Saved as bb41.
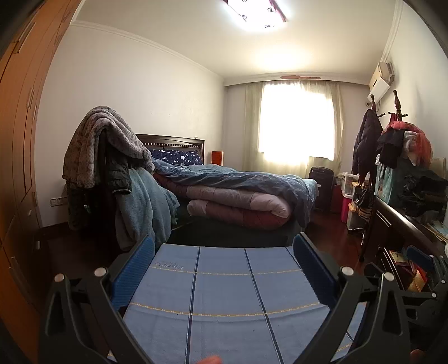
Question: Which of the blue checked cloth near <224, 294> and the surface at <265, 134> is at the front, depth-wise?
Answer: The blue checked cloth near <224, 294> sits closer.

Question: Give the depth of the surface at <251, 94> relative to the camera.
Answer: Roughly 3.37 meters from the viewpoint.

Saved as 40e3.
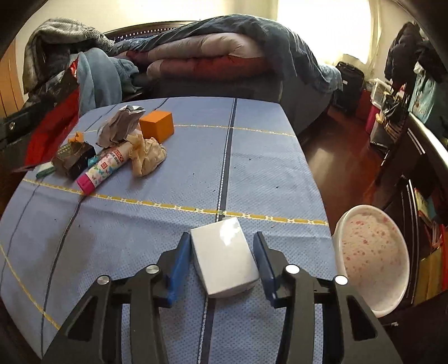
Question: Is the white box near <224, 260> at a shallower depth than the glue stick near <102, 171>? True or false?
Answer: true

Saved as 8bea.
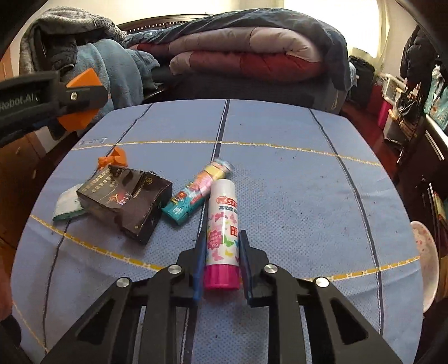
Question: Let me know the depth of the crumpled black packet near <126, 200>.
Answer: Depth: 0.13 meters.

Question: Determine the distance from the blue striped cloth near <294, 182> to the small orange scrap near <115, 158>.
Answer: That's roughly 0.20 meters.

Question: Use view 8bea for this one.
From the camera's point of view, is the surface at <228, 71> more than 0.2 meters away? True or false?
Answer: true

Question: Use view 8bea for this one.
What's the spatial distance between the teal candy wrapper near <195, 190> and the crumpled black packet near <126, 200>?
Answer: It comes to 0.06 meters.

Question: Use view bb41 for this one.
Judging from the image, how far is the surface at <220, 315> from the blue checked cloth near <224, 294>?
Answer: About 0.07 meters apart.

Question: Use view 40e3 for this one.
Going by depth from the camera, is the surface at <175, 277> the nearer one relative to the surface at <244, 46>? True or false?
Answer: true

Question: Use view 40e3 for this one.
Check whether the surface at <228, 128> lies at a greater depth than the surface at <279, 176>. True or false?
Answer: true

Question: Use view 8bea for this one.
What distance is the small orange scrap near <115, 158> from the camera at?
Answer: About 0.17 meters.

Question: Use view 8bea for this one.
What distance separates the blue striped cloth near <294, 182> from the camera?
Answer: Approximately 0.17 meters.

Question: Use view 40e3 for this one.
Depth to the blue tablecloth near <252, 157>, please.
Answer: The camera is 0.21 meters from the blue tablecloth near <252, 157>.

